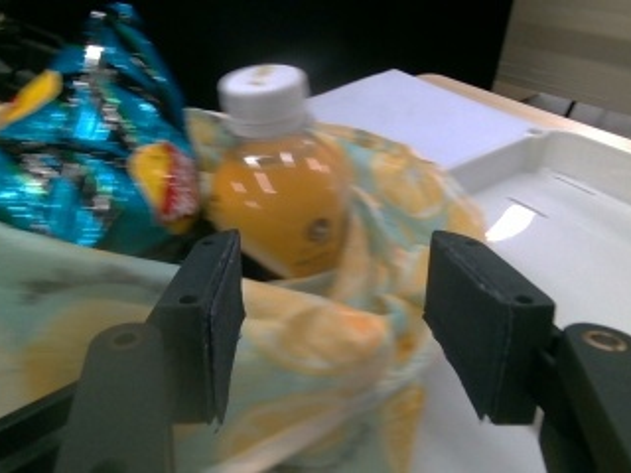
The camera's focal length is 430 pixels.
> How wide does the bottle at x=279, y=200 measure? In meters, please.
0.049 meters
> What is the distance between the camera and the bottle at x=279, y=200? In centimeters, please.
15.6 centimeters
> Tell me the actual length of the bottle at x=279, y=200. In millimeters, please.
76 millimeters
